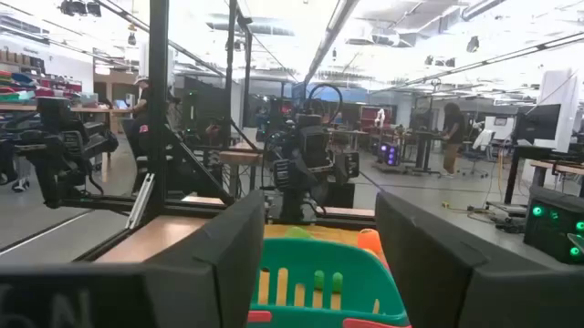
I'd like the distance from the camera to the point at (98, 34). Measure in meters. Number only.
4.67

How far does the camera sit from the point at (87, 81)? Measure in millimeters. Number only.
4582

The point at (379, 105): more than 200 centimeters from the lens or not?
yes

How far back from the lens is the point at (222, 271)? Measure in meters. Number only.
0.07

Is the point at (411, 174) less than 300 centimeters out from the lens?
no

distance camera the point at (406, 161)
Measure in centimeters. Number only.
503

